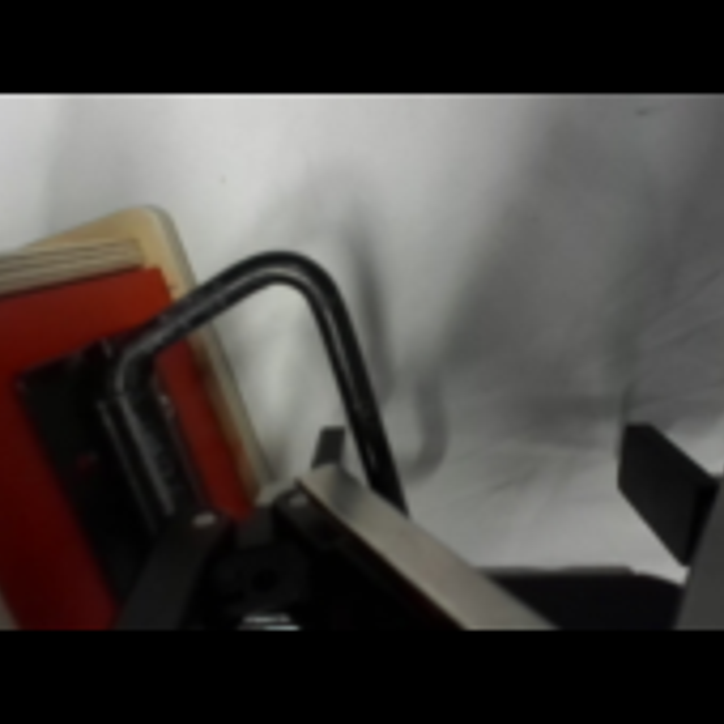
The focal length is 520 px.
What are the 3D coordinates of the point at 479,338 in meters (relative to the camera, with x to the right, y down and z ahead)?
(0.037, -0.007, 0.161)

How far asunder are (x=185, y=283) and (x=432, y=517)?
0.12 m

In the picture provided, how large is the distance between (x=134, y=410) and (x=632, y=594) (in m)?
0.11

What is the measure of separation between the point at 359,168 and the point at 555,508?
128 mm

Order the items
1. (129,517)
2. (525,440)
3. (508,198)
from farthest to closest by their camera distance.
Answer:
1. (525,440)
2. (508,198)
3. (129,517)

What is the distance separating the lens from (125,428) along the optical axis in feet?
0.41

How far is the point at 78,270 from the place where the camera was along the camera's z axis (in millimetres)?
138

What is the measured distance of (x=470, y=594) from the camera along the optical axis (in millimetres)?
74

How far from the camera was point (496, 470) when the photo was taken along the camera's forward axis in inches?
6.81

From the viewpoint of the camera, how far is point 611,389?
15.7cm

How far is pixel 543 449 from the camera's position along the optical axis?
167 millimetres

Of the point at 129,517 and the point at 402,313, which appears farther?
the point at 402,313

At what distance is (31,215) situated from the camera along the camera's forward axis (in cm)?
17.8

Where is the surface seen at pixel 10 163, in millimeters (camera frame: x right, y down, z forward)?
(-115, -65, 174)

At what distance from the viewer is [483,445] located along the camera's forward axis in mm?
171

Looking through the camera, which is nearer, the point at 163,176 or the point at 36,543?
the point at 36,543

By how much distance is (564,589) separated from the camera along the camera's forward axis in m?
0.08

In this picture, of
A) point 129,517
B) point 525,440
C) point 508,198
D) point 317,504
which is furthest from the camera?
point 525,440

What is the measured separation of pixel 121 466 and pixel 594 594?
0.10m

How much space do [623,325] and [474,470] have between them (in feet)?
0.22

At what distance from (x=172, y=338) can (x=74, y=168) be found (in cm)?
8.7

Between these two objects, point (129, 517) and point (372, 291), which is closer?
point (129, 517)

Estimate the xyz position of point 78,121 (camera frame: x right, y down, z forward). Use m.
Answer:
(-0.088, -0.075, 0.165)
